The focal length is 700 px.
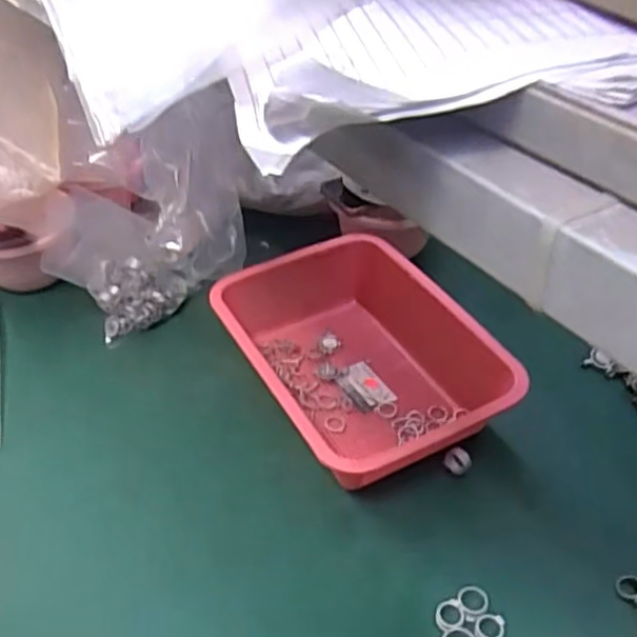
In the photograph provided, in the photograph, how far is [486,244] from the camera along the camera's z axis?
22.6 cm

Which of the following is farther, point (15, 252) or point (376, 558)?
point (15, 252)

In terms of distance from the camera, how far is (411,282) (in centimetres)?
79.3

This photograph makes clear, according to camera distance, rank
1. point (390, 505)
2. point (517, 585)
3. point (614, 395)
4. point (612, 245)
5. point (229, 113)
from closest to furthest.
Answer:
point (612, 245) < point (517, 585) < point (390, 505) < point (614, 395) < point (229, 113)

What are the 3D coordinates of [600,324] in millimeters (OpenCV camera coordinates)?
(79, 2, 201)

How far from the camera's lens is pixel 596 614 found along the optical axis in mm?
578

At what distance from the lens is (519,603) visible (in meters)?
0.583

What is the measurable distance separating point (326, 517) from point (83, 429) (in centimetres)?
28.1

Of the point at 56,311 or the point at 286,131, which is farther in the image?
the point at 56,311

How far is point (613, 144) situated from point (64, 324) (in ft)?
2.507

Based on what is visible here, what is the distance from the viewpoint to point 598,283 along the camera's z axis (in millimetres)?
196

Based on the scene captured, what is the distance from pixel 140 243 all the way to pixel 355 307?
0.273 m

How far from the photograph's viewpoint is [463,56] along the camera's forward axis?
234 mm

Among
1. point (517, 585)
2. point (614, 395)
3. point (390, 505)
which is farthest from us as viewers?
point (614, 395)

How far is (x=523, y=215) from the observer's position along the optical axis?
20.5cm

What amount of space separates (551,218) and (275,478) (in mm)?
537

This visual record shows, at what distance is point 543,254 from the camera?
0.206 meters

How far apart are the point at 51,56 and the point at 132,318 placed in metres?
0.377

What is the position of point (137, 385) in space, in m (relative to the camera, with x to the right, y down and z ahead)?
(-0.203, 0.076, 0.778)

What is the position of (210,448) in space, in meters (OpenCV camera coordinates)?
(-0.112, 0.134, 0.716)

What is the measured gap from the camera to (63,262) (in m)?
0.834

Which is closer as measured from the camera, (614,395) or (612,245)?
(612,245)

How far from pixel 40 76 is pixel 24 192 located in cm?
19.1
